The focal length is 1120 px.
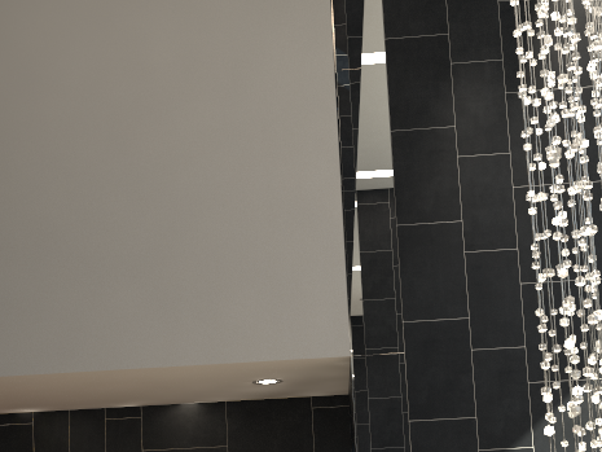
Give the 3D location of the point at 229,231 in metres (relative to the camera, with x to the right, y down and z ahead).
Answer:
(-0.41, 0.04, 6.46)

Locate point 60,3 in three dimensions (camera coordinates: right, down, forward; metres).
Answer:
(-1.44, -1.30, 6.93)

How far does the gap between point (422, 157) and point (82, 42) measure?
2126 mm

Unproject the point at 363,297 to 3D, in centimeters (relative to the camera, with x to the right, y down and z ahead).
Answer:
(35, 40, 631)

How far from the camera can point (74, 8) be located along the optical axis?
692 centimetres

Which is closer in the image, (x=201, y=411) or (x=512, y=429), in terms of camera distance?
(x=512, y=429)

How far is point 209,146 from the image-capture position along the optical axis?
6620 mm

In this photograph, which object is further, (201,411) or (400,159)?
(201,411)

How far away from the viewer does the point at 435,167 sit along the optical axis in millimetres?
6531

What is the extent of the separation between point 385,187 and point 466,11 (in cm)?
115

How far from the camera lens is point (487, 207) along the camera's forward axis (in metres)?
6.45

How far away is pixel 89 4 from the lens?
6.92 meters

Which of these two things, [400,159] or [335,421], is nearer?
[400,159]

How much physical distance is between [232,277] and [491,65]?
1917mm

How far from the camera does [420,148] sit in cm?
657

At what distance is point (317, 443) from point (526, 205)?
2.12m

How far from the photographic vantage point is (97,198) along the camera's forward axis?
6.55 metres

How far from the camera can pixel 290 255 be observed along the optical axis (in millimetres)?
6403

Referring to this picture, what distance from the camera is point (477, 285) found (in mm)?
6310

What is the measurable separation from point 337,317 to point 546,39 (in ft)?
6.01

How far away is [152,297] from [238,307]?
0.50 m

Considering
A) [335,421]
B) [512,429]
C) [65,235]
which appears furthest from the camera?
[335,421]

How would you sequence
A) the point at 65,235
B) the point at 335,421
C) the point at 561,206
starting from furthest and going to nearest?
the point at 335,421 > the point at 65,235 > the point at 561,206
